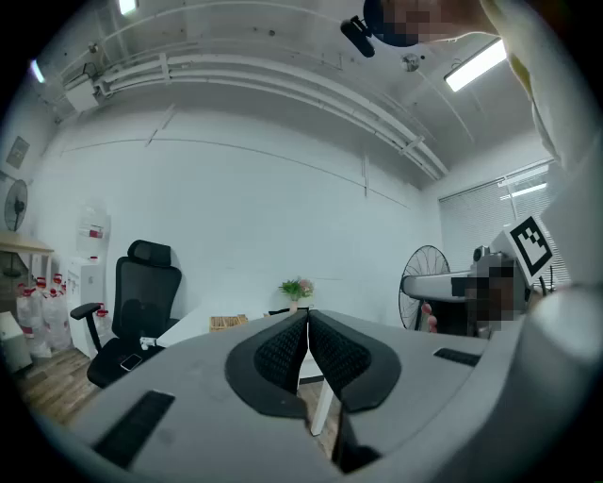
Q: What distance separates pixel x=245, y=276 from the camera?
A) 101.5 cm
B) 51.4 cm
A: A) 101.5 cm
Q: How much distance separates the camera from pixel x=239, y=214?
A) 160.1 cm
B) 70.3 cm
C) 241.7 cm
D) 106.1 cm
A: D) 106.1 cm
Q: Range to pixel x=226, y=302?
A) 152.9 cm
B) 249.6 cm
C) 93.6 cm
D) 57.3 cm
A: C) 93.6 cm
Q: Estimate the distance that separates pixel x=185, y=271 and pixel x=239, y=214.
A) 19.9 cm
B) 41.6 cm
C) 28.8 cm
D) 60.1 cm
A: D) 60.1 cm
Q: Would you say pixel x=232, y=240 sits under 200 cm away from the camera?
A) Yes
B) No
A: A) Yes
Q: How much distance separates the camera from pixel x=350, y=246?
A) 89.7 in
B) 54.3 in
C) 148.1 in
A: B) 54.3 in
